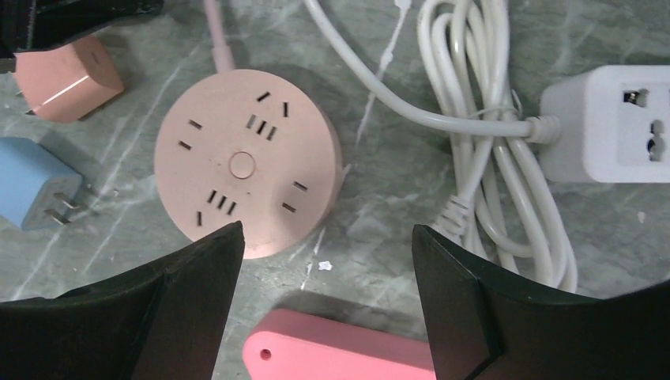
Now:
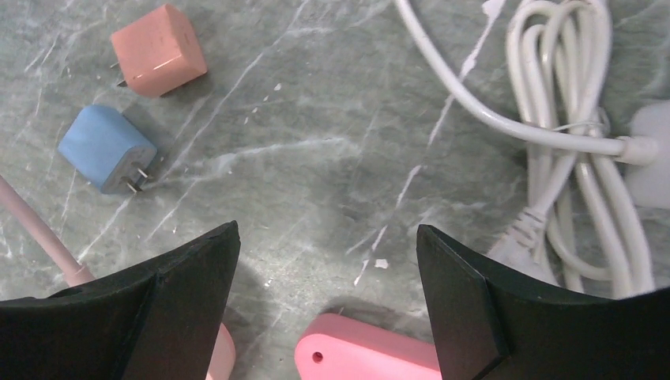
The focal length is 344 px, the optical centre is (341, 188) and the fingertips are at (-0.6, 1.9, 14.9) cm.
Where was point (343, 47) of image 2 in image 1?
[260, 52]
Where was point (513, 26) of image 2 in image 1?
[422, 17]
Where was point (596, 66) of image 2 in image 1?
[498, 53]
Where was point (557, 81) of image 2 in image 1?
[471, 67]
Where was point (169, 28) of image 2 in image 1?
[71, 49]
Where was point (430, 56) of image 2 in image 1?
[344, 55]
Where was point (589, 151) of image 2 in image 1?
[503, 134]
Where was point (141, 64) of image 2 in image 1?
[46, 89]
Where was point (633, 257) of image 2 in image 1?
[550, 233]
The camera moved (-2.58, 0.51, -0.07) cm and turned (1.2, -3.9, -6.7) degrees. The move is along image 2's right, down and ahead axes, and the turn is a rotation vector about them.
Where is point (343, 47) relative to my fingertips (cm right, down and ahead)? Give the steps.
Match in image 1: (260, 52)
Lens distortion: small
With the camera's turn undone = (260, 52) rotated by (-1.2, 3.9, 6.7) degrees = (300, 55)
Parallax in x = 300 - 343 = -43 px
Pixels from centre = 300 - 341 = -41 px
Depth = (focal length * move right - pixels from centre * move ahead) / parallax = (344 * (-2.58) - (-41) * (-0.07)) / (-43) = (-887.52 - 2.87) / (-43) = -890.39 / (-43) = 20.7 cm
Right of the camera = (x - centre x) * depth / focal length = (343 - 341) * 20.7 / 344 = 0.1 cm
Down from the camera = (y - centre y) * depth / focal length = (47 - 188) * 20.7 / 344 = -8.5 cm
Offset = (right, down, depth) - fingertips = (0.1, -8.5, 20.7) - (-0.6, 1.9, 14.9) = (0.7, -10.4, 5.8) cm
Is that point where the fingertips would close? no
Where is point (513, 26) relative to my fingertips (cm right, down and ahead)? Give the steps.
Match in image 1: (422, 17)
Lens distortion: small
With the camera's turn undone = (422, 17) rotated by (-1.2, 3.9, 6.7) degrees = (466, 35)
Parallax in x = 466 - 513 = -47 px
Pixels from centre = 466 - 341 = 125 px
Depth = (focal length * move right - pixels from centre * move ahead) / parallax = (344 * (-2.58) - 125 * (-0.07)) / (-47) = (-887.52 - (-8.75)) / (-47) = -878.77 / (-47) = 18.7 cm
Right of the camera ~ 9.5 cm
Down from the camera ~ -8.9 cm
Offset = (right, down, depth) - fingertips = (9.5, -8.9, 18.7) - (-0.6, 1.9, 14.9) = (10.1, -10.8, 3.8) cm
Is that point where the fingertips would close? no
